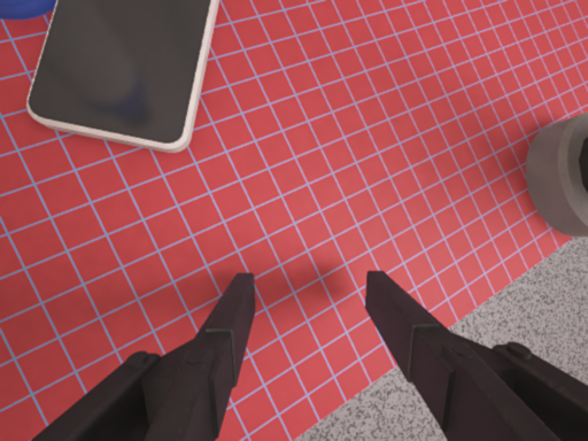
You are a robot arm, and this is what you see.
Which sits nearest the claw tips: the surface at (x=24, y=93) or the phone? The phone
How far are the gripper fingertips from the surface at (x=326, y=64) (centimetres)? 13.7 cm
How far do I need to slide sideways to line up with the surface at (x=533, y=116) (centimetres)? Right by 17.7 cm
